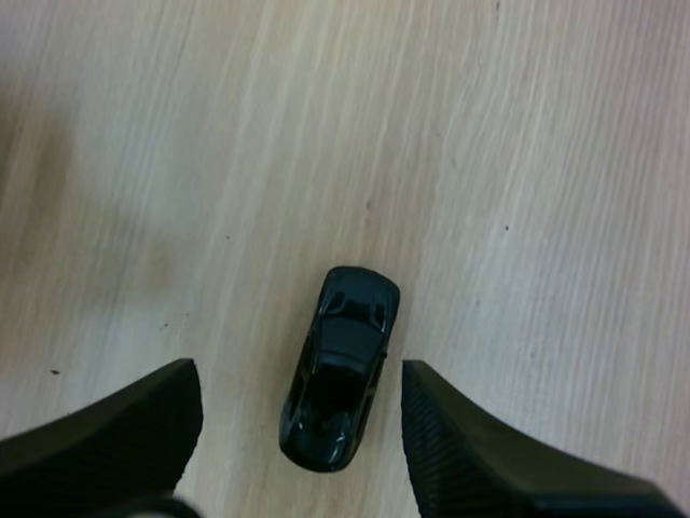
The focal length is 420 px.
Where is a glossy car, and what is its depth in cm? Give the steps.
Location: (340, 367)
Edges: (307, 468), (371, 271)
Span in pixels = √((371 − 307)² + (468 − 271)²) = 207 px
Physical span ≈ 6.7 cm
Distance = focal length × physical span / span in pixels = 420 × 6.7 / 207 = 13.6 cm
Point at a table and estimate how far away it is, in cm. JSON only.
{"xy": [539, 161], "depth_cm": 15.6}
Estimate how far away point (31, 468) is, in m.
0.061
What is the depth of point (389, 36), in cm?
15.8
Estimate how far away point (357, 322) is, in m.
0.136
